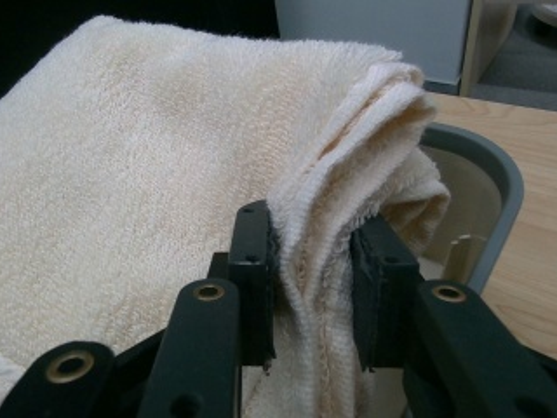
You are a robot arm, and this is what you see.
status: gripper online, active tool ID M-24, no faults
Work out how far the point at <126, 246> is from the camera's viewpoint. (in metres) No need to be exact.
0.09 m
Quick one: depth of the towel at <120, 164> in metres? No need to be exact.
0.10 m
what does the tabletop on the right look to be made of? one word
Wood
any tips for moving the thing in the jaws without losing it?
Keep the jaws closed on the bunched folds and lift slowly so the fabric doesn't slip or snag on the rim.
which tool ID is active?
M-24
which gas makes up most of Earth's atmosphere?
Nitrogen
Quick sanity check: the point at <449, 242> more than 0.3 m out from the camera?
No
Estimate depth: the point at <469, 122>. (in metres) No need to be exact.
0.31 m
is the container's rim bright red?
No, the container's rim is grey.
